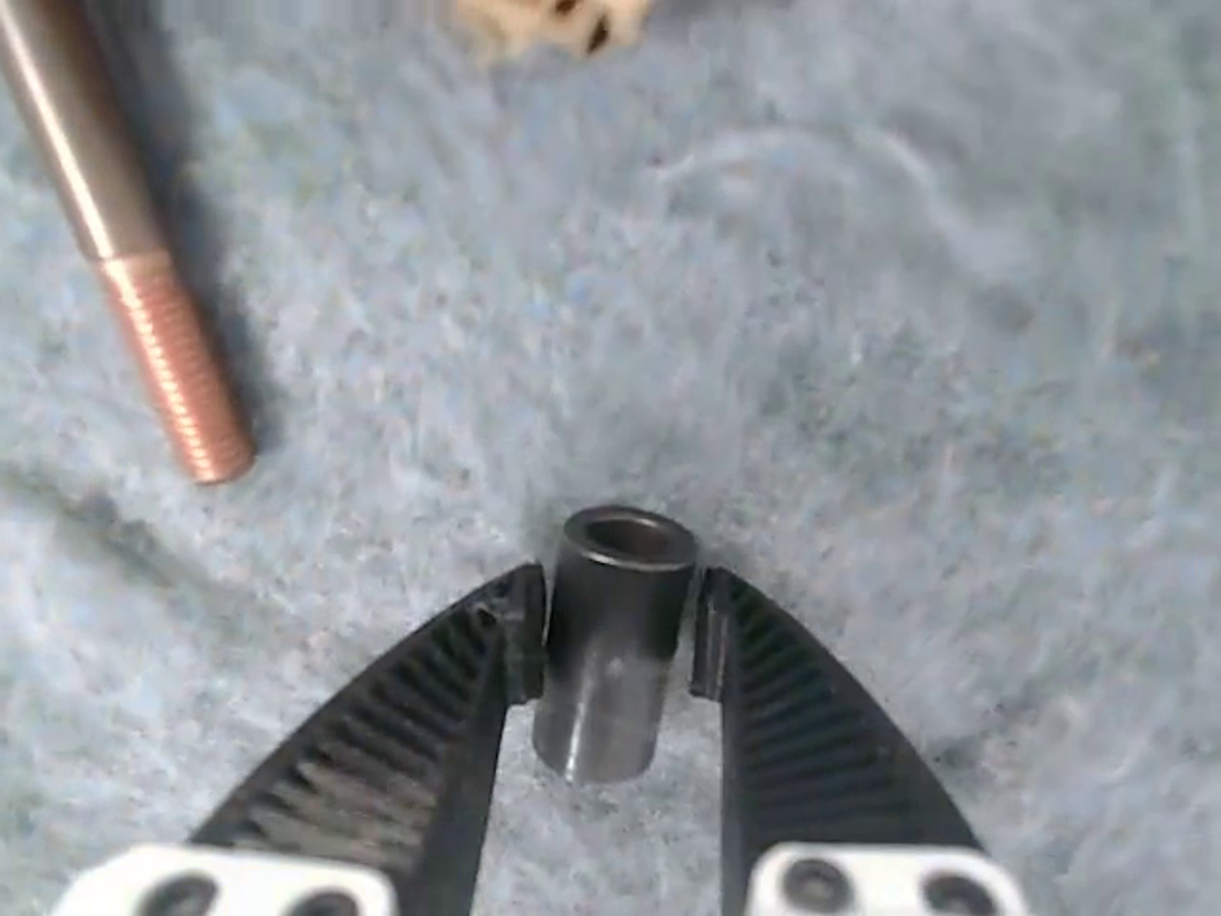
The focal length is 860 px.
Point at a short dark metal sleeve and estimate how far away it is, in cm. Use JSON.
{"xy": [615, 676], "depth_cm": 11.4}
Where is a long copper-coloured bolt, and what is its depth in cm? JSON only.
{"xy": [121, 250], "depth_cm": 10.2}
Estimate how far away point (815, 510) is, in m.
0.124
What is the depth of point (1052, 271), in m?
0.115
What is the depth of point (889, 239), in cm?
11.2
